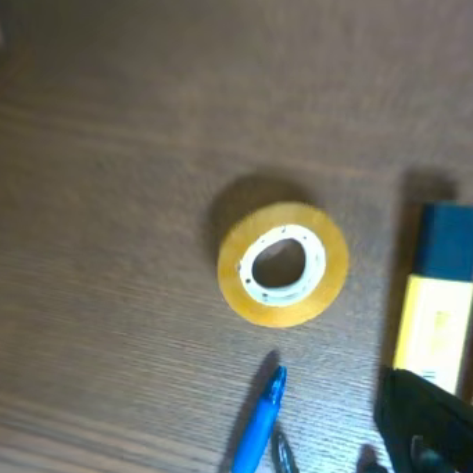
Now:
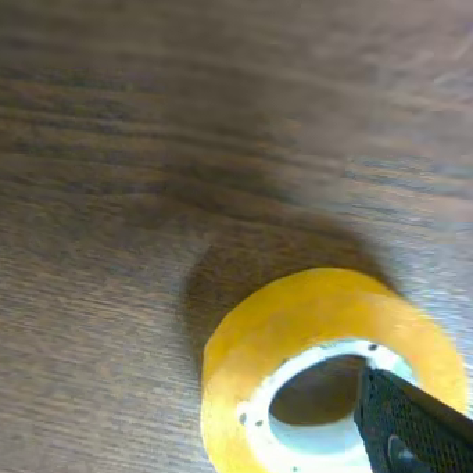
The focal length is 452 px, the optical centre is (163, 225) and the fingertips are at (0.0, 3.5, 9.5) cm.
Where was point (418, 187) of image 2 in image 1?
[325, 161]
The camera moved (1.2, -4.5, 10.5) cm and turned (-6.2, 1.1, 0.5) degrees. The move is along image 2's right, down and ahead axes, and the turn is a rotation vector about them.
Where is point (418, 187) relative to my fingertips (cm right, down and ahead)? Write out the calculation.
In image 1: (325, 161)
Lens distortion: small
Corrected for the turn = (325, 161) rotated by (6.2, -1.1, -0.5) degrees = (318, 109)
Parallax in x = 318 - 418 = -100 px
Pixels from centre = 318 - 163 = 155 px
Depth = (focal length * move right - pixels from centre * move ahead) / parallax = (452 * 1.2 - 155 * 10.5) / (-100) = (542.4 - 1627.5) / (-100) = -1085.1 / (-100) = 10.9 cm
Right of the camera = (x - centre x) * depth / focal length = (418 - 163) * 10.9 / 452 = 6.1 cm
Down from the camera = (y - centre y) * depth / focal length = (187 - 225) * 10.9 / 452 = -0.9 cm
From the fingertips = (right, down, depth) - fingertips = (6.1, -0.9, 10.9) - (0.0, 3.5, 9.5) = (6.1, -4.4, 1.4) cm
Between the fingers? no
